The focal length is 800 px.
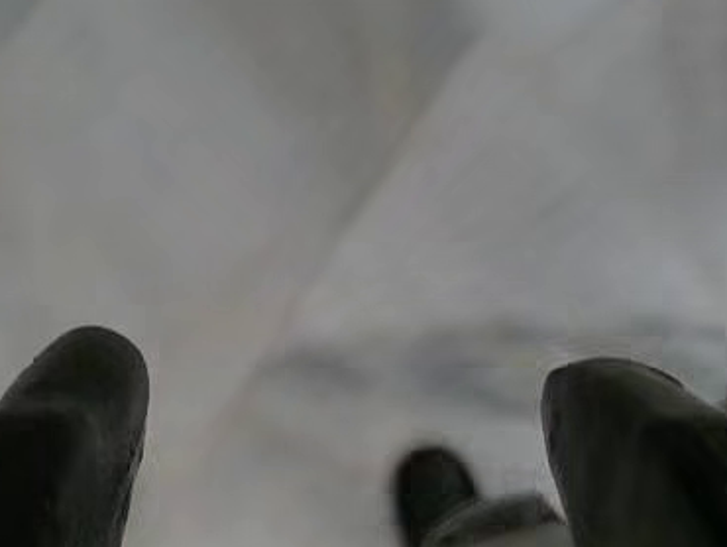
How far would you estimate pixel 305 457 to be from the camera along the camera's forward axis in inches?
24.81

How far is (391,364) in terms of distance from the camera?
64.3cm

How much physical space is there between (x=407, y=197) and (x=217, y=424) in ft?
0.787

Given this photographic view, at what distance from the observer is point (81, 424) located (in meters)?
0.073

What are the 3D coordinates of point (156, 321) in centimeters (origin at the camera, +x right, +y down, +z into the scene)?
(-17.2, 4.0, 64.3)

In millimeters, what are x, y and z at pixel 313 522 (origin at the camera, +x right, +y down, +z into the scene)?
(-41, 200, 624)

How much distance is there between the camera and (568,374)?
102 mm

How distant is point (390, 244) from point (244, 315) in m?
0.131

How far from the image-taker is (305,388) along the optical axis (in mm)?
637

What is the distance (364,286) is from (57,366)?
0.567 m

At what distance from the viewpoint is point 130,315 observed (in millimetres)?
647

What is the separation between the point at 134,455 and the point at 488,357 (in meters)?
0.565

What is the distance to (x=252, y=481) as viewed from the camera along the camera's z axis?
2.053ft

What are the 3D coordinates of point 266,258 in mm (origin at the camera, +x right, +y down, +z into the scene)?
(-82, -11, 651)

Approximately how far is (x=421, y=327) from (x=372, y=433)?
0.094 meters

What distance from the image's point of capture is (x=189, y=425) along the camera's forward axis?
62.9 cm

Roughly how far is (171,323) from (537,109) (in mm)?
345

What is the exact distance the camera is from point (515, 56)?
682mm
